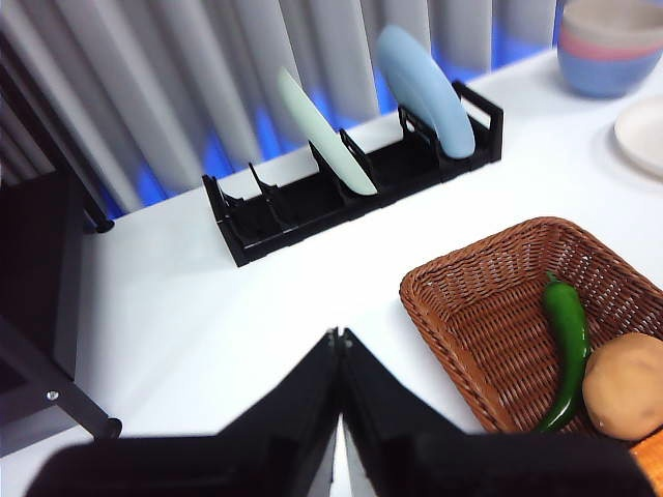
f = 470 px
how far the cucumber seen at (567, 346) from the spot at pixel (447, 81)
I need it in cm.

31.0 cm

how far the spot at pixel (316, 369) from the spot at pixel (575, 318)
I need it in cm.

40.0 cm

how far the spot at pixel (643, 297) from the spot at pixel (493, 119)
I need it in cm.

31.5 cm

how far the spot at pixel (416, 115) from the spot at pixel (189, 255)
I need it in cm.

37.1 cm

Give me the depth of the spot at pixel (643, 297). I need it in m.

0.410 m

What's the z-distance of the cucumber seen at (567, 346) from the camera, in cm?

42.4 cm

